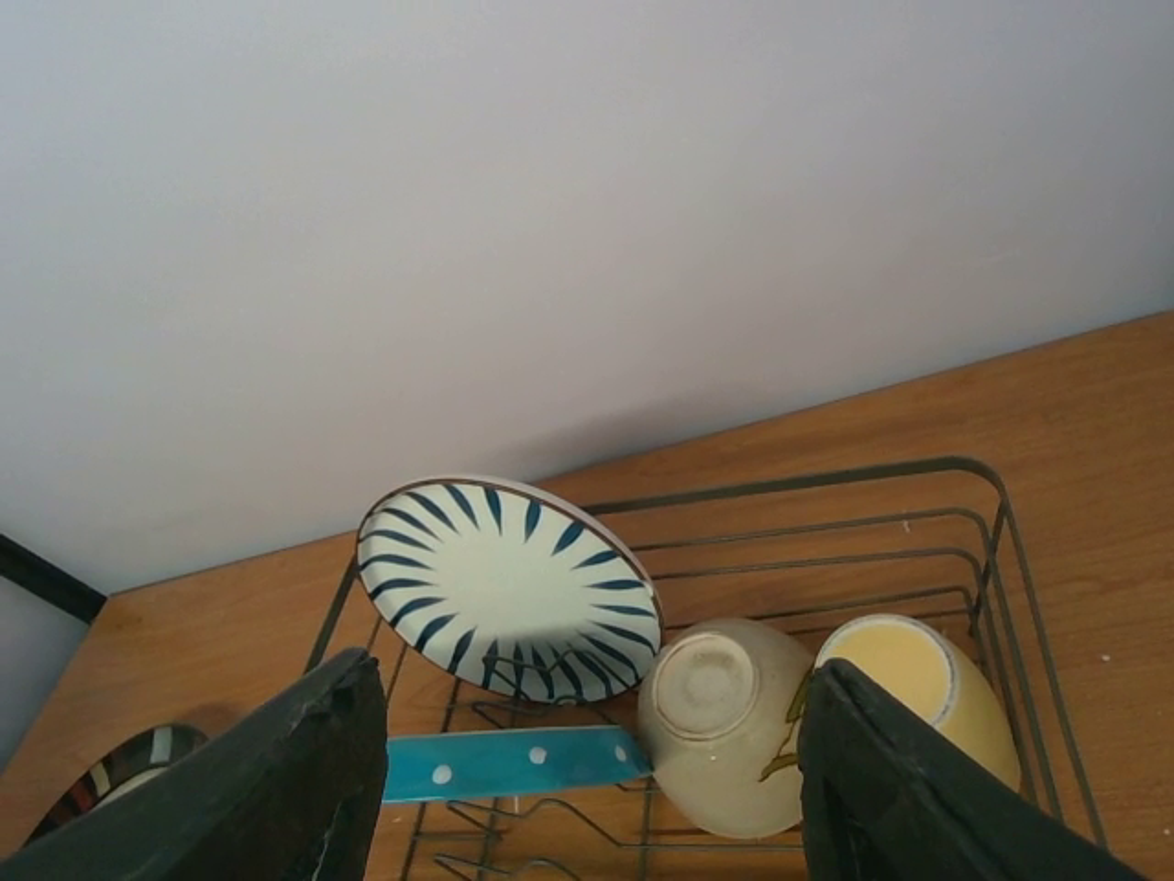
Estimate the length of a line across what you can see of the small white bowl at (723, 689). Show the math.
Real size ~ 10.7 cm
Edges: (714, 832), (730, 618)
Size in the image = sqrt((730 - 714)**2 + (832 - 618)**2) = 215 px
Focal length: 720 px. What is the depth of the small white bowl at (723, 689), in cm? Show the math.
Distance from the camera = focal length * real size / size in the image = 720 * 10.7 / 215 = 35.8 cm
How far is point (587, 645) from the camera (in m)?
0.462
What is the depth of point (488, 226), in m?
0.489
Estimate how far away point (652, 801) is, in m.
0.422
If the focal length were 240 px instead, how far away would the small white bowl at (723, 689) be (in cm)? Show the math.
Distance from the camera = focal length * real size / size in the image = 240 * 10.7 / 215 = 11.9 cm
